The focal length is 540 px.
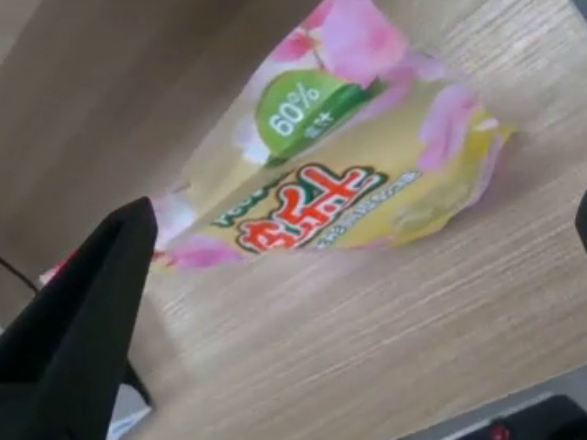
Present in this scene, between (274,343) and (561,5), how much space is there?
0.29m

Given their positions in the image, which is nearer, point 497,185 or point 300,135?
point 300,135

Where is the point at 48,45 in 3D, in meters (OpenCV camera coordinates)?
(-0.227, -0.162, 0.512)

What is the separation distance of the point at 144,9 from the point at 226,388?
1.041 ft

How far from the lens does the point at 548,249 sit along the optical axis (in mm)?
300

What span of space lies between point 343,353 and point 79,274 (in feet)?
1.01

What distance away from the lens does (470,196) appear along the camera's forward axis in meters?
0.30

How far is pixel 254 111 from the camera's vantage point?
16.6 centimetres

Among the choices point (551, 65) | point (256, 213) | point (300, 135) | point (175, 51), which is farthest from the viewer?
point (175, 51)

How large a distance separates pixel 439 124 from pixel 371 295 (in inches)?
7.68

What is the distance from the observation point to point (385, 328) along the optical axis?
1.182ft

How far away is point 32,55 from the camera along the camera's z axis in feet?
1.73

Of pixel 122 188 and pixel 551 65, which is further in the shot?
pixel 122 188

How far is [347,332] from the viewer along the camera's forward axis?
1.235 ft

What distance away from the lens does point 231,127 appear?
172 millimetres

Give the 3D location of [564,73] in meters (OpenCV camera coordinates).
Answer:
(0.148, -0.080, 0.287)

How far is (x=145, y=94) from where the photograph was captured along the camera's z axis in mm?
455

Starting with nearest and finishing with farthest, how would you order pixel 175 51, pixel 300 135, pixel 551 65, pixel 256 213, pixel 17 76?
pixel 300 135
pixel 256 213
pixel 551 65
pixel 175 51
pixel 17 76

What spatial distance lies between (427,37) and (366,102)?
0.19m

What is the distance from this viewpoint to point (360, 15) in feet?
0.47

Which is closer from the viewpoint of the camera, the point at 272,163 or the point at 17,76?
the point at 272,163

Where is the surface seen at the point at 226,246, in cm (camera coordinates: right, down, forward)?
(-2.9, 1.2, 24.0)

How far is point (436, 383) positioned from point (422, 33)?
0.22 m
